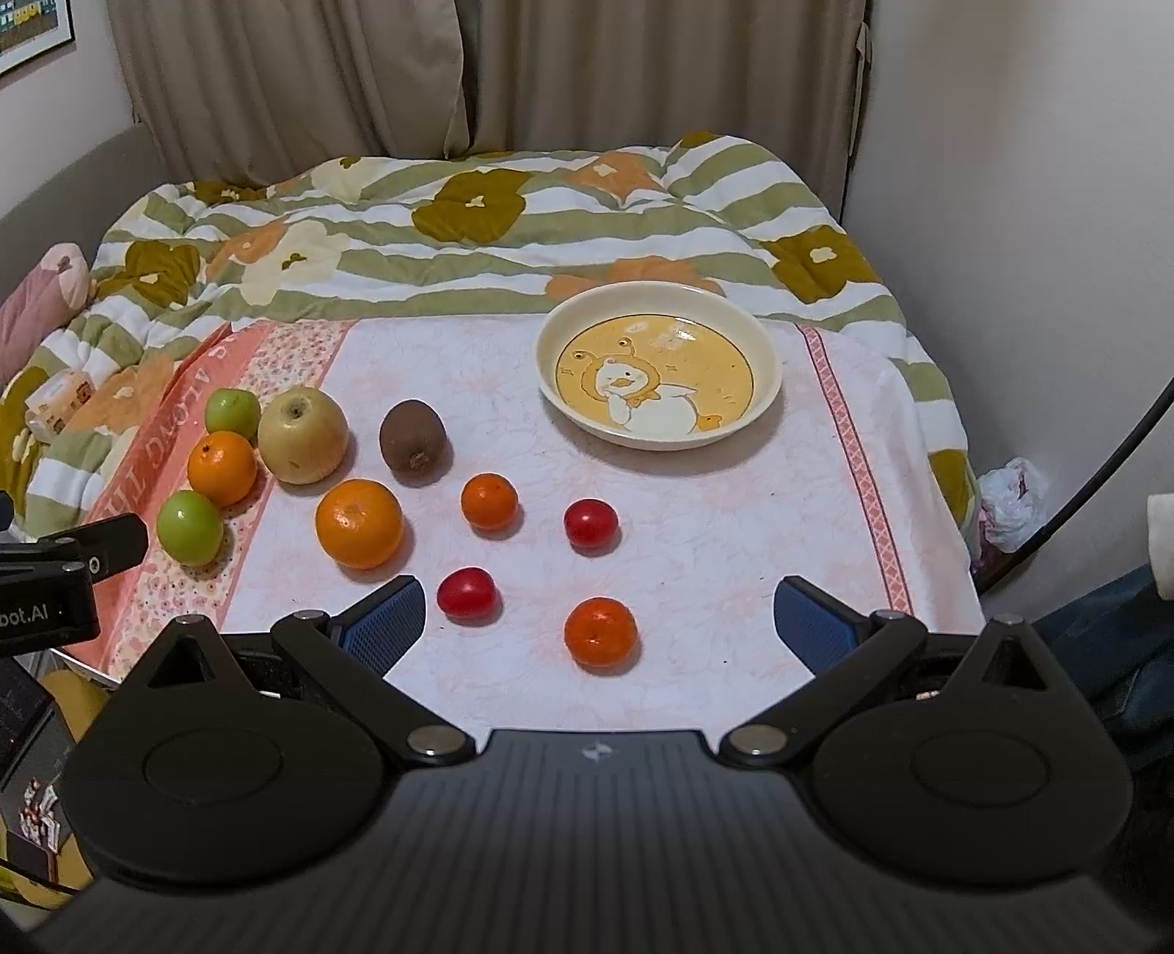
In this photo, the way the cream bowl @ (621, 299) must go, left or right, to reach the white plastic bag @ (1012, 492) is right.
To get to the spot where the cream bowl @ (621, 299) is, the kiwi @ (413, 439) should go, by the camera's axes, 15.0 cm right, 13.0 cm up and 12.2 cm forward.
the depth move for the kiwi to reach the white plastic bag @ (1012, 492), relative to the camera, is farther
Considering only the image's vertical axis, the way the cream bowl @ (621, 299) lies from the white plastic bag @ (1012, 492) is up.
